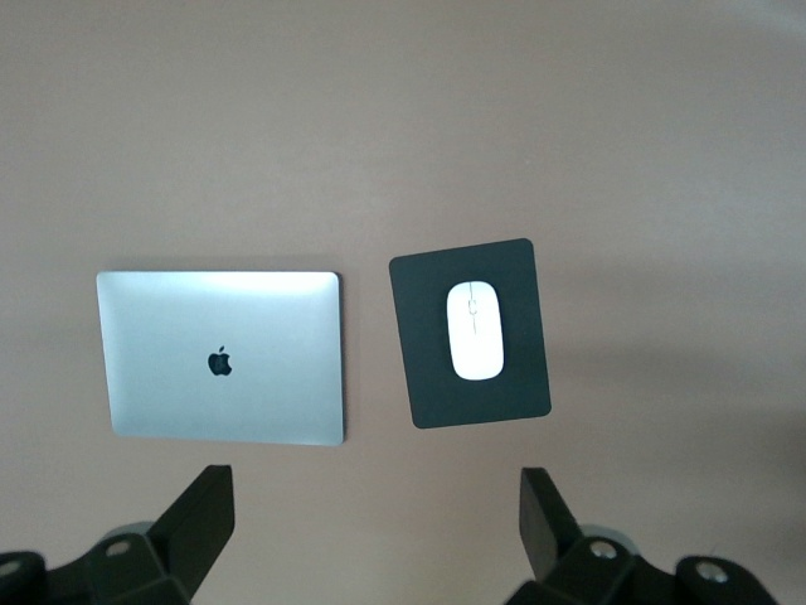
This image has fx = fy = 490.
Input: I'm teleoperating. How do I nudge the gripper in its own frame to get to the white mouse near <474, 314>?
Output: 0.084 m to the right, then 0.022 m up, then 0.378 m forward
